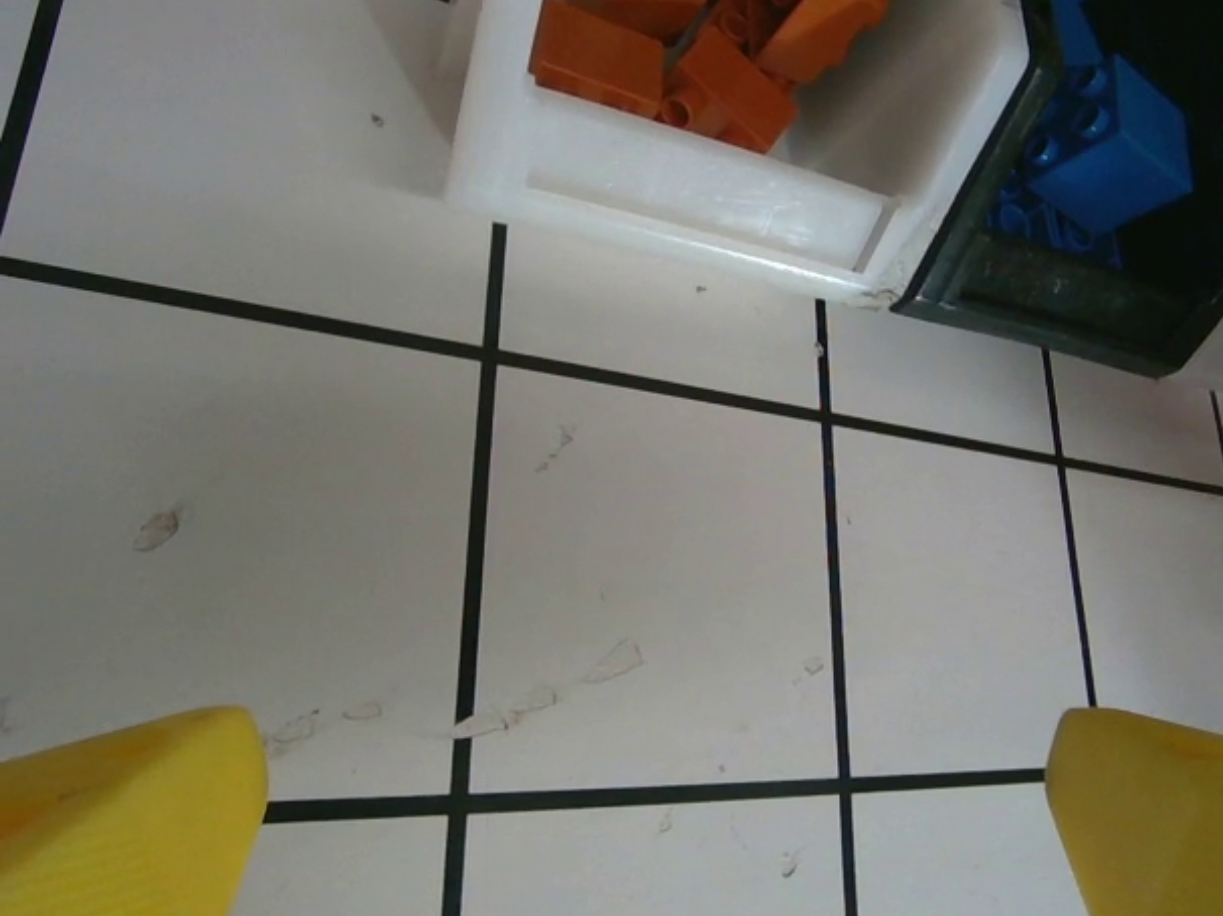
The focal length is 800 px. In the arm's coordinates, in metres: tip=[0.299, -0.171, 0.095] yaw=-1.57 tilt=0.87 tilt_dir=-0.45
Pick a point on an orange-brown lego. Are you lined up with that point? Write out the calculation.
Orange-brown lego: pixel (719, 97)
Spot straight below the gripper: (461, 728)
Error right in the picture ≈ 0.044 m
Error up in the picture ≈ 0.150 m
Picture right, in the arm's axes = (cos(yaw), sin(yaw)) = (cos(-1.57), sin(-1.57)) = (0.001, -1.000)
Picture up, in the arm's axes = (-sin(yaw), cos(yaw)) = (1.000, 0.001)
Move = error right * picture right + error up * picture up = 0.044 * (0.001, -1.000) + 0.150 * (1.000, 0.001) = (0.150, -0.044) m
Target = tip + move = (0.299, -0.171) + (0.150, -0.044) = (0.449, -0.215) m
Length of the move = sqrt(0.150^2 + (-0.044)^2) = 0.156 m
Lined up (within 0.02 m)? 0.156 >= 0.02, so no
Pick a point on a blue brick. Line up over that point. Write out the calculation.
Blue brick: pixel (1104, 160)
Spot straight below the gripper: (461, 728)
Error right in the picture ≈ 0.170 m
Error up in the picture ≈ 0.162 m
Picture right, in the arm's axes = (cos(yaw), sin(yaw)) = (cos(-1.57), sin(-1.57)) = (0.001, -1.000)
Picture up, in the arm's axes = (-sin(yaw), cos(yaw)) = (1.000, 0.001)
Move = error right * picture right + error up * picture up = 0.170 * (0.001, -1.000) + 0.162 * (1.000, 0.001) = (0.162, -0.170) m
Target = tip + move = (0.299, -0.171) + (0.162, -0.170) = (0.461, -0.341) m
Length of the move = sqrt(0.162^2 + (-0.170)^2) = 0.235 m
Lined up before the move (within 0.02 m)? 0.235 >= 0.02, so no
